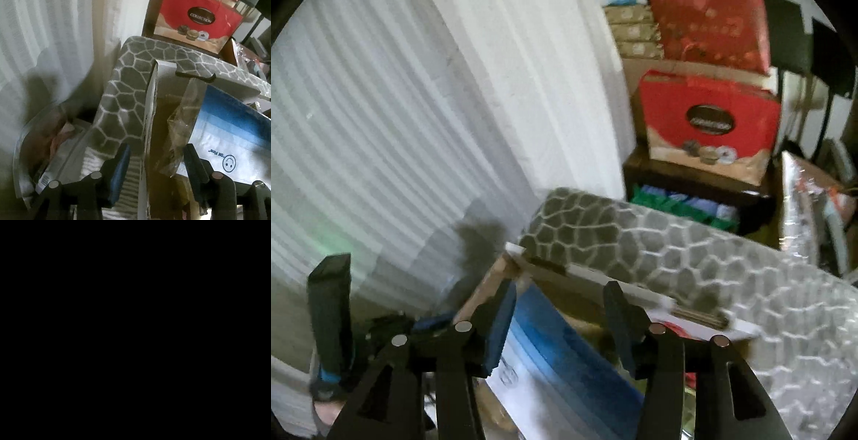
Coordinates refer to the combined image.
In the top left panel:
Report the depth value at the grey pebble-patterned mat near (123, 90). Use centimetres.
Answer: 21.2 cm.
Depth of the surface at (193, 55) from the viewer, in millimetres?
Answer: 266 mm.
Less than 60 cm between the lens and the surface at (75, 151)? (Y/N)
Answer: Y.
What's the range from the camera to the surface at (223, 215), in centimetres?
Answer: 4.2 cm.
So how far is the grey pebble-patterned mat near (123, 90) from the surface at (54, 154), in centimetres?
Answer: 37.9 cm.
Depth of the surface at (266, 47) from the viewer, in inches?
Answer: 26.9 in.
